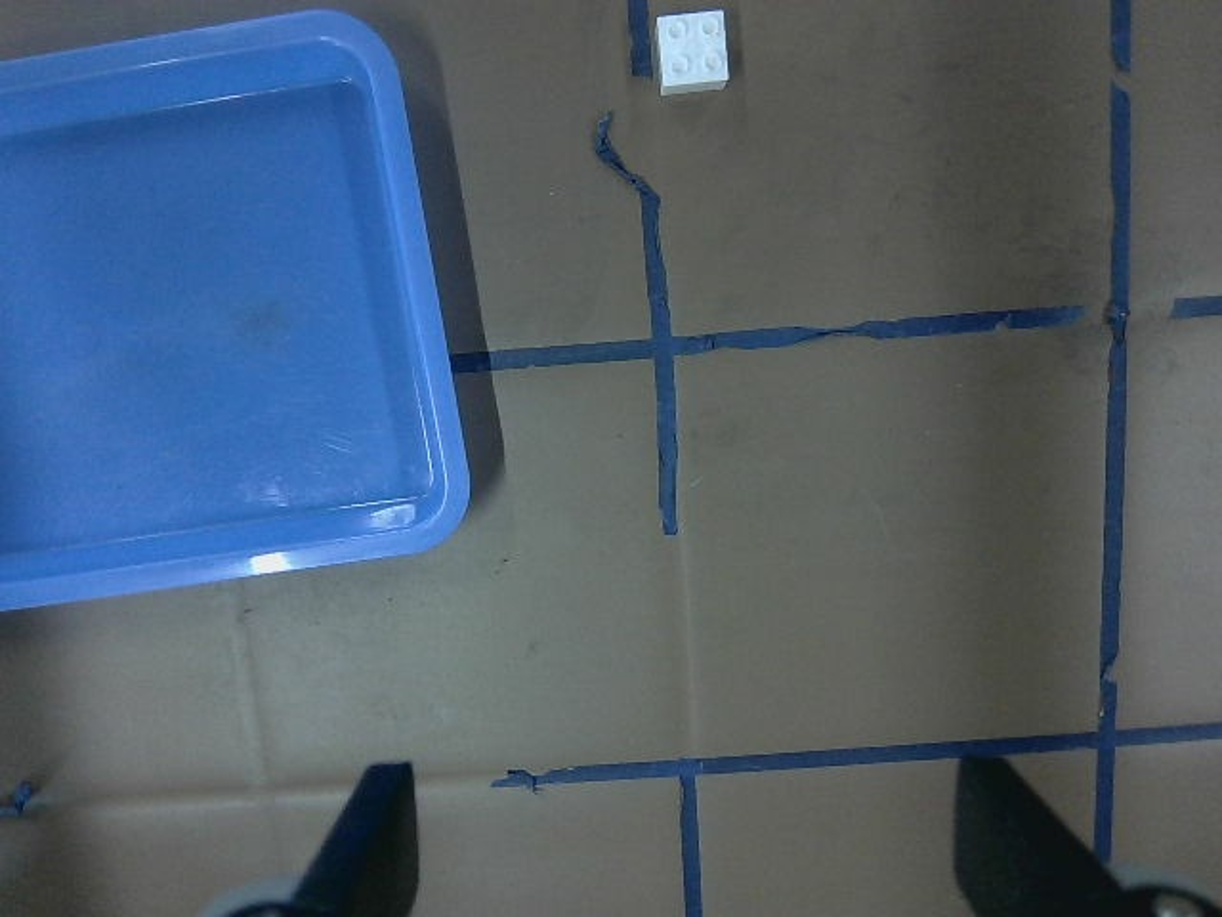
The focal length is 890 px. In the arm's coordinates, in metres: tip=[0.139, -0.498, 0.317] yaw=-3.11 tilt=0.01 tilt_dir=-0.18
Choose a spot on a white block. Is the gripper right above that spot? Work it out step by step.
White block: at (694, 62)
Spot straight below the gripper: (646, 501)
Offset right in the picture: about 0.026 m
Offset up in the picture: about 0.215 m
Picture right, in the arm's axes = (cos(yaw), sin(yaw)) = (cos(-3.11), sin(-3.11)) = (-1.000, -0.032)
Picture up, in the arm's axes = (-sin(yaw), cos(yaw)) = (0.032, -1.000)
Move = offset right * picture right + offset up * picture up = 0.026 * (-1.000, -0.032) + 0.215 * (0.032, -1.000) = (-0.019, -0.216) m
Target = tip + move = (0.139, -0.498) + (-0.019, -0.216) = (0.120, -0.714) m
Distance to move = sqrt((-0.019)^2 + (-0.216)^2) = 0.217 m
Lined up (within 0.02 m)? 0.217 >= 0.02, so no
